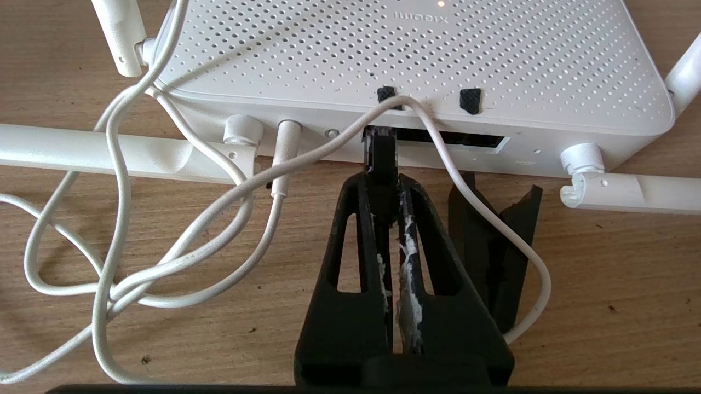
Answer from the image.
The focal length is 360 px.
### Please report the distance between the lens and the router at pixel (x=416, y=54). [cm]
15.3

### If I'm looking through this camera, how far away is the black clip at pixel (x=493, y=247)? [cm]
13.9

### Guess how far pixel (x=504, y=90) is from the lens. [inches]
5.9

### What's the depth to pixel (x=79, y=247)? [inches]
5.7

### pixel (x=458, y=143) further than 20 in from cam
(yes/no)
no

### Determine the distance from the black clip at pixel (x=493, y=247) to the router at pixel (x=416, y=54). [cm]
8.7

